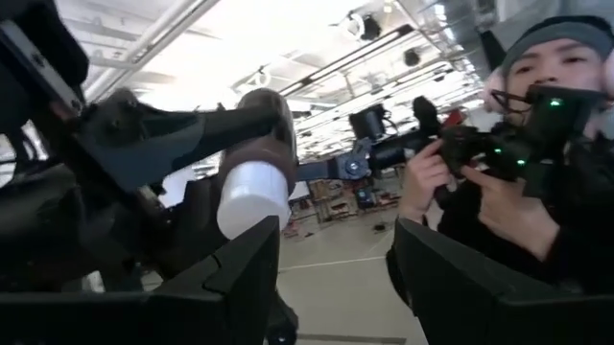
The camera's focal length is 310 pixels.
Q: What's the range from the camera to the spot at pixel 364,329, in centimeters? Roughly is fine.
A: Roughly 233 centimeters.
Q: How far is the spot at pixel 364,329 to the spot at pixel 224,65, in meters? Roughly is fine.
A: Best guess: 3.32 meters.
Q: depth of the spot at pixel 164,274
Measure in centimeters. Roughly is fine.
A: 16 centimeters or so.
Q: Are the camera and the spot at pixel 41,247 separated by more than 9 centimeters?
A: Yep.
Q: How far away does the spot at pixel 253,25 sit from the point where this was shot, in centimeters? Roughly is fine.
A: 330 centimeters from the camera.
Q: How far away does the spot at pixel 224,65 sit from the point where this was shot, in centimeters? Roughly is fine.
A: About 388 centimeters.
